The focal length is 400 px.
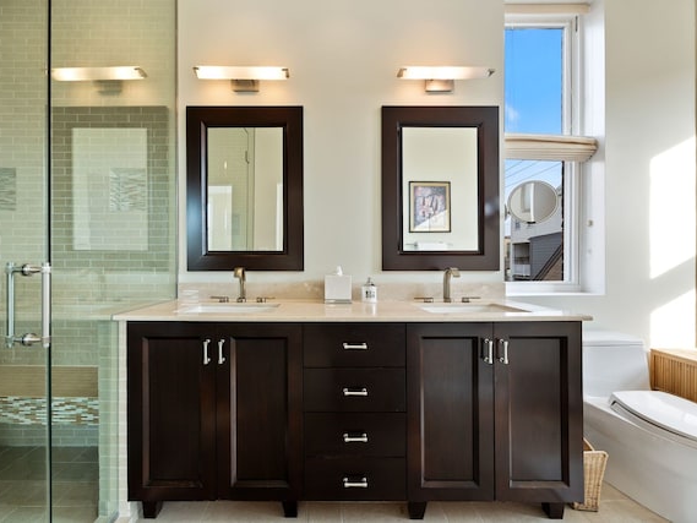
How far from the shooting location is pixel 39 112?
4.47ft

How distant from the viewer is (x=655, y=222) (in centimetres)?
221

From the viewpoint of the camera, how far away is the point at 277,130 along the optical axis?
2.17m

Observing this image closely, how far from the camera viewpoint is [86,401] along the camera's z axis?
1.57 meters

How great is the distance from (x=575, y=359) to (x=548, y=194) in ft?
3.85

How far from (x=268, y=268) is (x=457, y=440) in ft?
4.10

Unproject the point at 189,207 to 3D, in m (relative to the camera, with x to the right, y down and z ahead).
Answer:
(-0.85, -0.29, 2.17)

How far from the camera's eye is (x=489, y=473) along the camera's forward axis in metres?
1.59

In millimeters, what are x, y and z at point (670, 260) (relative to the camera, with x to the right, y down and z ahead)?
(1859, -7, 2213)

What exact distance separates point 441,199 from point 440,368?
95cm

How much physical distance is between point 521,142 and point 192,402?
218cm

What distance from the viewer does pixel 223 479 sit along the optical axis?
5.38ft

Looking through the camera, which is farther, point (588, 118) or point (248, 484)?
point (588, 118)

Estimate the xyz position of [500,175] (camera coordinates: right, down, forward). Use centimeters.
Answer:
(83, -47, 212)

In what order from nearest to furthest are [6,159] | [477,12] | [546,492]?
1. [6,159]
2. [546,492]
3. [477,12]

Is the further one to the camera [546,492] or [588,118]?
[588,118]

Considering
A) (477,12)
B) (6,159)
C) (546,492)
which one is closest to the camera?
(6,159)

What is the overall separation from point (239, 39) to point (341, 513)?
7.87ft

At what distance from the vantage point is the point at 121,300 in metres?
1.76

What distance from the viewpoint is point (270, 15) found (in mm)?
2159

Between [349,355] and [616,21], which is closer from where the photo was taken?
[349,355]

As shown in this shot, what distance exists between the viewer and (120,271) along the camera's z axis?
1785mm

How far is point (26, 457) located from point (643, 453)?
2.33 meters
